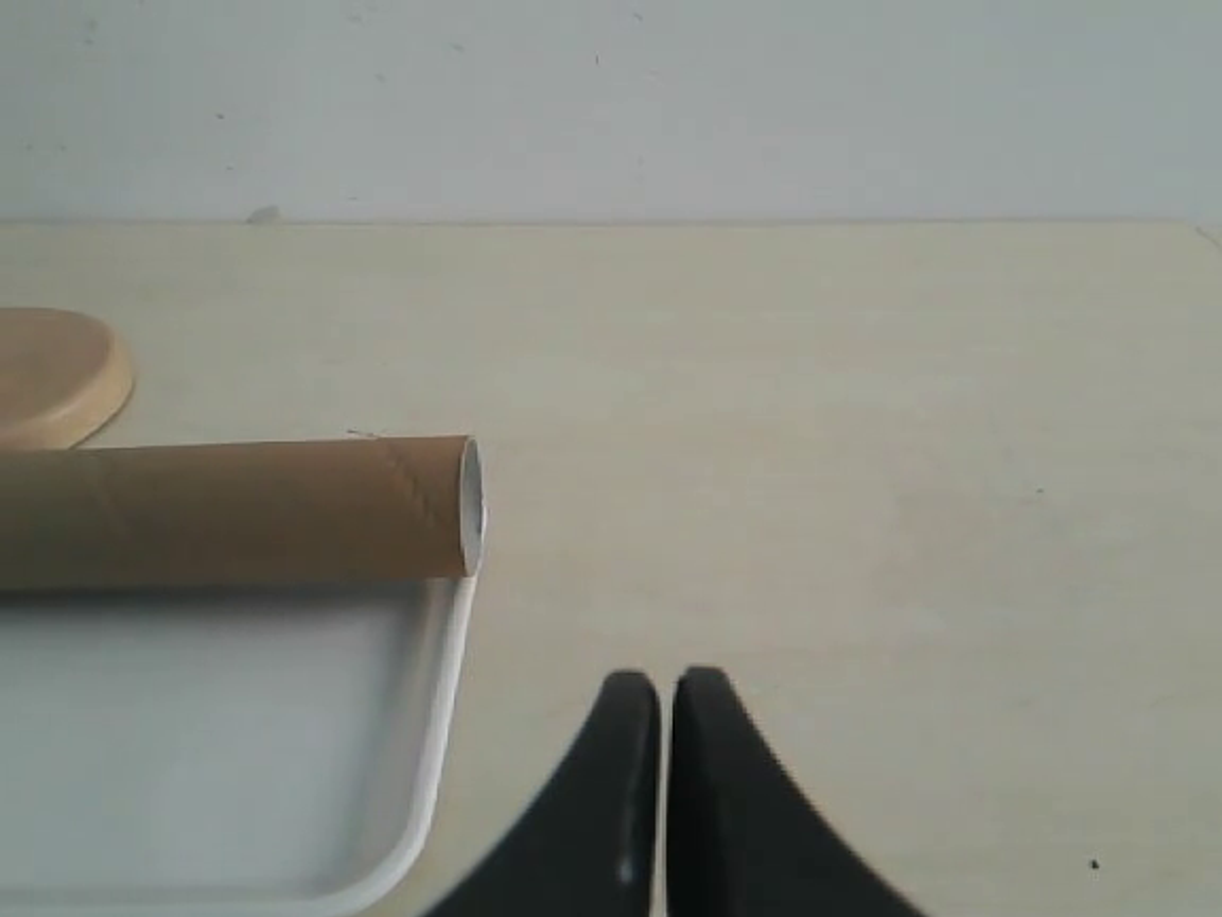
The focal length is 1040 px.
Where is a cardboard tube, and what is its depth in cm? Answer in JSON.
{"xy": [351, 510], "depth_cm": 34.5}
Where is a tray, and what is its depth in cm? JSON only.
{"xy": [223, 754], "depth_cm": 32.9}
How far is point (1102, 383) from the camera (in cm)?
51.7
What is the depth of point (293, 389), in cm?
50.2
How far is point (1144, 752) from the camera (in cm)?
33.4
